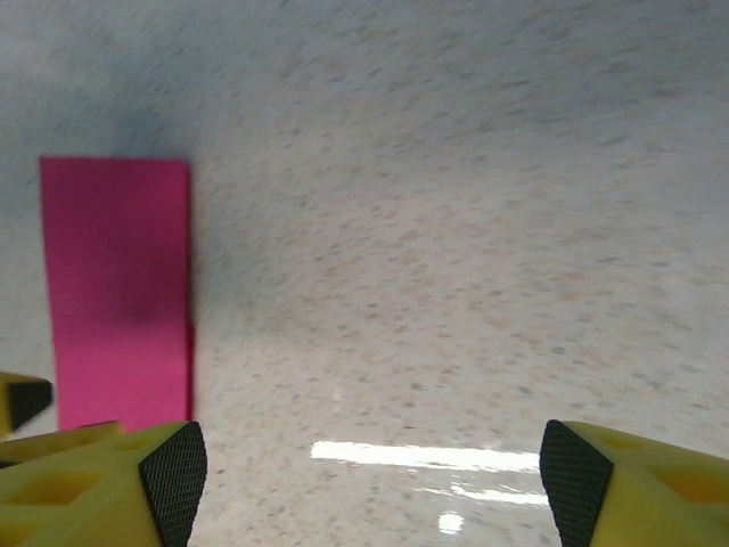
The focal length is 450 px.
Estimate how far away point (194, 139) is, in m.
0.268
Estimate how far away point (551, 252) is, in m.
0.184
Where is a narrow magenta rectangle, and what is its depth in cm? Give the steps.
Pixel: (115, 211)
Edge pixels: (49, 294), (189, 291)
Apparent size = √((189 − 49)² + (294 − 291)²) = 140 px
Actual size ≈ 9.1 cm
Depth = focal length × actual size ÷ apparent size = 450 × 9.1 ÷ 140 = 29.2 cm
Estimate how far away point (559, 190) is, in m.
0.181
